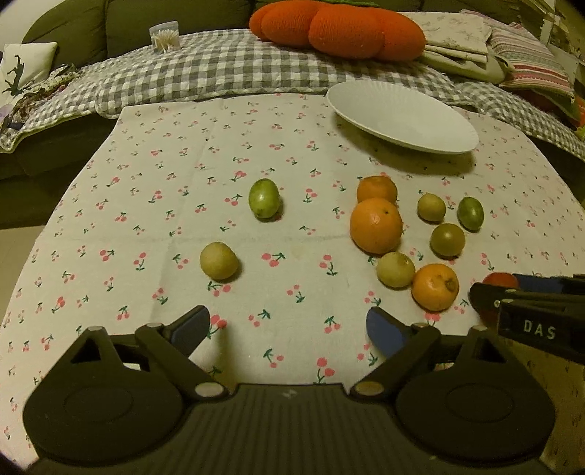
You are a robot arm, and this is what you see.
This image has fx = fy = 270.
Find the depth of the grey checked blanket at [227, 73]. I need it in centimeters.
37.6 cm
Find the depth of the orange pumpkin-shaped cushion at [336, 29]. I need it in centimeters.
33.1 cm
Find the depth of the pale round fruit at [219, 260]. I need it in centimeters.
18.3 cm
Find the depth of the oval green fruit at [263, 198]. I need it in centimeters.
22.0 cm
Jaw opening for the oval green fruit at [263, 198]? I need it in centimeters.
2.7 cm
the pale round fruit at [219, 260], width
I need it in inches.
1.2 in
